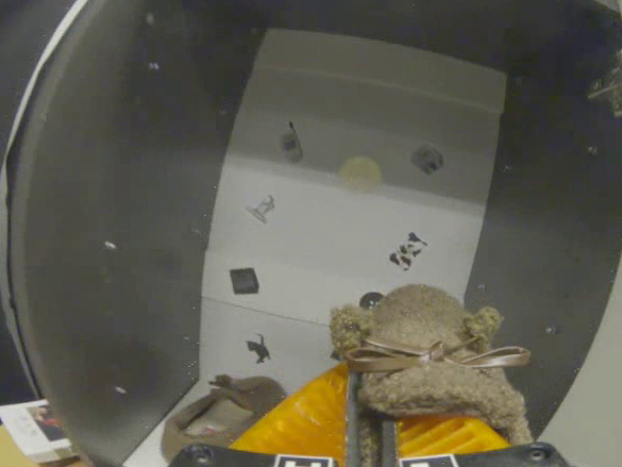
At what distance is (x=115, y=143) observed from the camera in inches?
8.58

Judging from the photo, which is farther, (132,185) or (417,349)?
(132,185)

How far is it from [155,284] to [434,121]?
15.16 inches

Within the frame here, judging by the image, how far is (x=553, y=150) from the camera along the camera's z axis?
0.781 feet

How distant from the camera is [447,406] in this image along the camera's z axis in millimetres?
91

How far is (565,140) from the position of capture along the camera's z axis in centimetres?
21.8

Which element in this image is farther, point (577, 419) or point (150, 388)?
point (150, 388)

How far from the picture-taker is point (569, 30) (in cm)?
19.2

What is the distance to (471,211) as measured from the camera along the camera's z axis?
388mm

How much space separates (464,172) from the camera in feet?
1.263

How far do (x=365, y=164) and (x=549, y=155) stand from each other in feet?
0.700

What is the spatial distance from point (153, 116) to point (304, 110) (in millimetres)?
205

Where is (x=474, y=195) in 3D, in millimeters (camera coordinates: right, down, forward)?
(200, -54, 386)

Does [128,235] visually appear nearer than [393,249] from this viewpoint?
Yes

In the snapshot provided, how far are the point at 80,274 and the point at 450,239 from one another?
39.1 centimetres

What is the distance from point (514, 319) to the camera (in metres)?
0.260

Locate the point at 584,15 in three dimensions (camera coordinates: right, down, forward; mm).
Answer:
(227, -223, 159)

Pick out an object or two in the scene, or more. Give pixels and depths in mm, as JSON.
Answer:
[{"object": "open shoe cabinet", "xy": [352, 137], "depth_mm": 398}, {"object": "bow-trimmed slipper", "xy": [430, 351], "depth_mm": 114}]
